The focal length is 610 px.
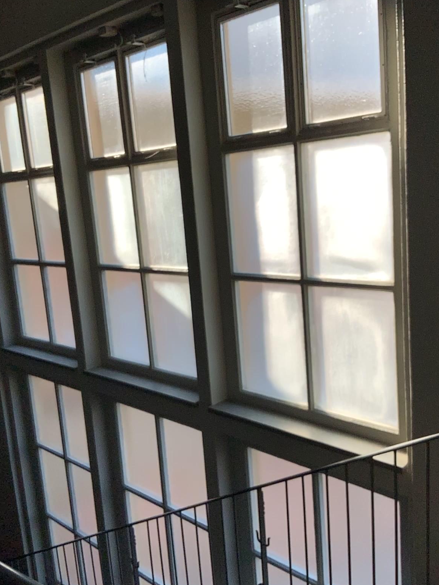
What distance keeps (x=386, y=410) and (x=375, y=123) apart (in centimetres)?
161

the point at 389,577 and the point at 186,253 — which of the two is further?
the point at 186,253

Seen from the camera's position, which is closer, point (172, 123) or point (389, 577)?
point (389, 577)

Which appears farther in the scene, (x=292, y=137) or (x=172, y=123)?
(x=172, y=123)

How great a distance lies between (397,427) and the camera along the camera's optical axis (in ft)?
10.3

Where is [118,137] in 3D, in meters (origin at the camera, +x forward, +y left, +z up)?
(4.77, 0.78, 1.20)

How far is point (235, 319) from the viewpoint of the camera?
4.28 m

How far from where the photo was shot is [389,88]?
302cm

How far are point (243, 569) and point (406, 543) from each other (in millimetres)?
1432

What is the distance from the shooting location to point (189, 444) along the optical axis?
4719mm

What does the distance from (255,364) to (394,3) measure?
7.79 feet

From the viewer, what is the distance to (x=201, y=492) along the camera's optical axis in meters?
4.60

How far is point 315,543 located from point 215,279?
1808mm

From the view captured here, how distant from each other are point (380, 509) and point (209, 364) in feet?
4.80

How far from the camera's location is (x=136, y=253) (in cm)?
499

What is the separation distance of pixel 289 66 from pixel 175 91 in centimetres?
91

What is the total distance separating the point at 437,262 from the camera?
2.78 metres

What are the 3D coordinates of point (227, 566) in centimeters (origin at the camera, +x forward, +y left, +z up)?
(442, -5, -200)

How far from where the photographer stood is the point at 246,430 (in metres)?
4.06

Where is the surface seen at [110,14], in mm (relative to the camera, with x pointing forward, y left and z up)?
(4330, 764, 1943)

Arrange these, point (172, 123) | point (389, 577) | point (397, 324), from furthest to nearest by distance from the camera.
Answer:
point (172, 123) > point (389, 577) > point (397, 324)

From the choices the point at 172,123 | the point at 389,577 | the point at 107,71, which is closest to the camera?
the point at 389,577

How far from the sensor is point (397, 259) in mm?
2929
